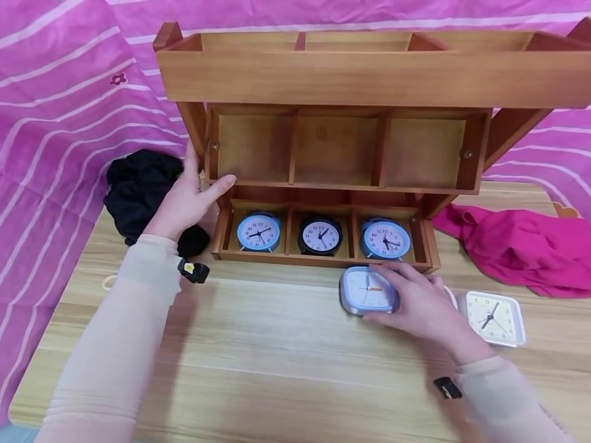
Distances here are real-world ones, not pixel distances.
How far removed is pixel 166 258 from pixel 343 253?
0.359 meters

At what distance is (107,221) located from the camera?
0.596 meters

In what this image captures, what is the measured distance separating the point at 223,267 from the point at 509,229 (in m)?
0.516

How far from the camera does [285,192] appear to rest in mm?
641

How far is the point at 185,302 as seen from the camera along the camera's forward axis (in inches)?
20.91

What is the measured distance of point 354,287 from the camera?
0.527m

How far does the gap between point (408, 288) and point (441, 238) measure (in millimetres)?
235

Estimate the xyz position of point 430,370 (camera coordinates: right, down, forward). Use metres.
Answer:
(0.222, 0.274, 0.504)

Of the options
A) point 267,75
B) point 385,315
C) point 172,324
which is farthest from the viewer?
point 172,324

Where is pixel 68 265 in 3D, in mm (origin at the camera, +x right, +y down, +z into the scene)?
(-467, 100, 543)

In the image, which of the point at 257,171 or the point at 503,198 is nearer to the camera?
the point at 257,171

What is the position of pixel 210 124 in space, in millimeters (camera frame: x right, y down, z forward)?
(-128, -163, 422)

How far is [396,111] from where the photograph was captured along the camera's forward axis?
0.412 metres

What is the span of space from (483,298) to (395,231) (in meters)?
0.189

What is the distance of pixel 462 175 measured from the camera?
0.463 meters

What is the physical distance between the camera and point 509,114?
0.383 meters

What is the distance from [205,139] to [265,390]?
451 millimetres

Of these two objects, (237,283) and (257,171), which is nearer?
(257,171)

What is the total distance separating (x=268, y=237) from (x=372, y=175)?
0.779 ft

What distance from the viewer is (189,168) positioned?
0.416m

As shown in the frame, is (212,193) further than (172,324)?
No

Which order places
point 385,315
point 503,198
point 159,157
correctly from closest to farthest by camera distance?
point 385,315 < point 159,157 < point 503,198

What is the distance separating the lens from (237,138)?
0.456 metres
